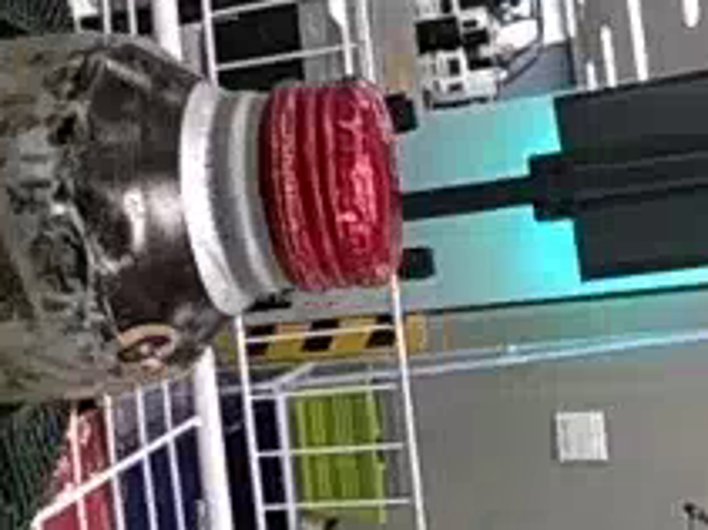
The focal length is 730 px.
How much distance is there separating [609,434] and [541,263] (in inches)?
18.25

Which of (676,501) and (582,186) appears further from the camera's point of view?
(676,501)

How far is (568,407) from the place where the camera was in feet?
6.244

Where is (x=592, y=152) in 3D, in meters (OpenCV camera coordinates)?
(0.382, -0.182, 1.161)

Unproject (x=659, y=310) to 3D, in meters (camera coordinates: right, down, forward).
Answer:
(0.768, 0.112, 1.841)

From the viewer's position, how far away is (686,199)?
1209 millimetres

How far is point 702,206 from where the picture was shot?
3.965ft

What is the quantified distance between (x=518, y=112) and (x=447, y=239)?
16.05 inches

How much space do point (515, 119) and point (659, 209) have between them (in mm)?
836

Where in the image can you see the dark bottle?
(135, 179)

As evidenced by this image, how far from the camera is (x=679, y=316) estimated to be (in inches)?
72.09

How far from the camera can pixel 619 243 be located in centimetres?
124.6

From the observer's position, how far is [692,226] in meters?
1.217

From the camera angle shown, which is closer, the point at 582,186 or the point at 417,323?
the point at 582,186

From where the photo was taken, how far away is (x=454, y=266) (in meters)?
1.965

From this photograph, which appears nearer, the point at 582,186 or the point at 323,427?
the point at 582,186

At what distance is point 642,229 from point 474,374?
2.726 ft

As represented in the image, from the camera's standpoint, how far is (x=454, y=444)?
1.987 meters
